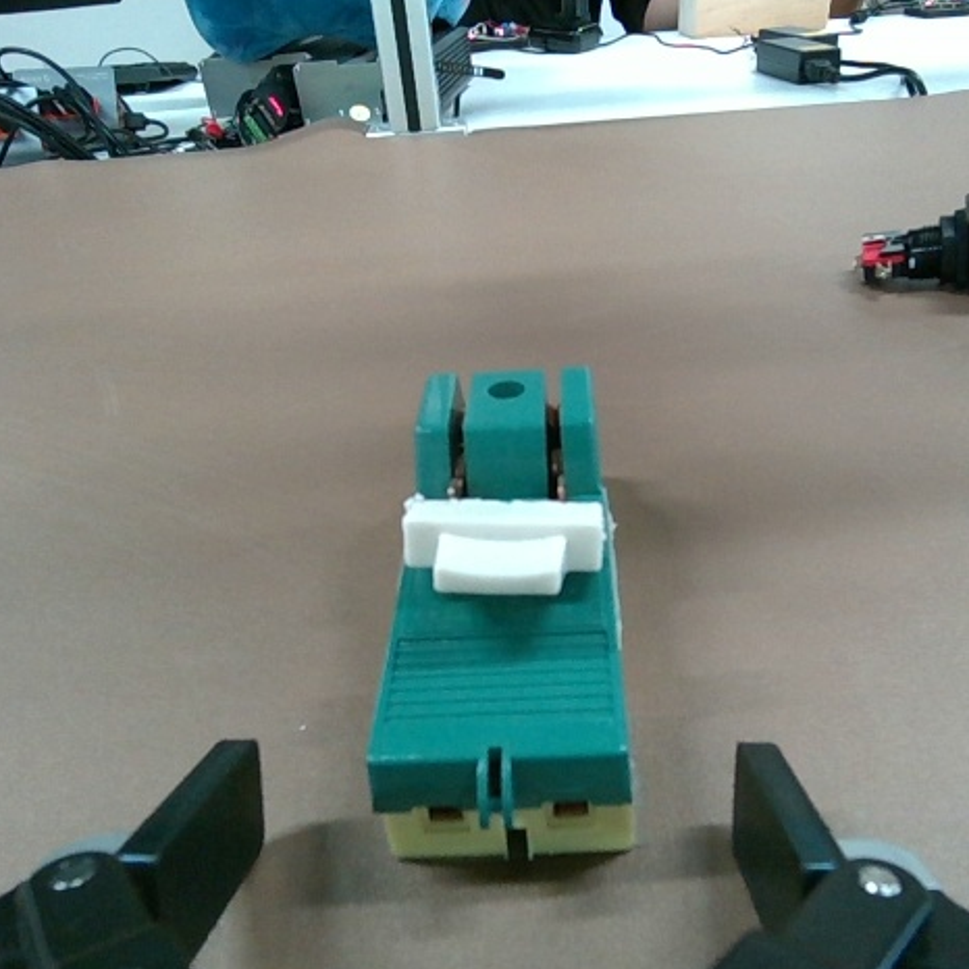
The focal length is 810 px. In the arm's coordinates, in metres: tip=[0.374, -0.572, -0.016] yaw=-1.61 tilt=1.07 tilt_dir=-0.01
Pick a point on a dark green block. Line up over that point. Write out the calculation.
Dark green block: at (500, 641)
Going straight down, the gripper lands at: (496, 789)
Error right in the image ≈ 0.004 m
Error up in the image ≈ 0.004 m
Image right, in the arm's axes = (cos(yaw), sin(yaw)) = (cos(-1.61), sin(-1.61)) = (-0.039, -0.999)
Image up, in the arm's axes = (-sin(yaw), cos(yaw)) = (0.999, -0.039)
Move = error right × image right + error up × image up = 0.004 × (-0.039, -0.999) + 0.004 × (0.999, -0.039) = (0.004, -0.004) m
New position = tip + move = (0.374, -0.572) + (0.004, -0.004) = (0.378, -0.576) m
Length of the move = √(0.004² + (-0.004)²) = 0.006 m
Already lined up (within 0.02 m)? 0.006 < 0.02, so yes
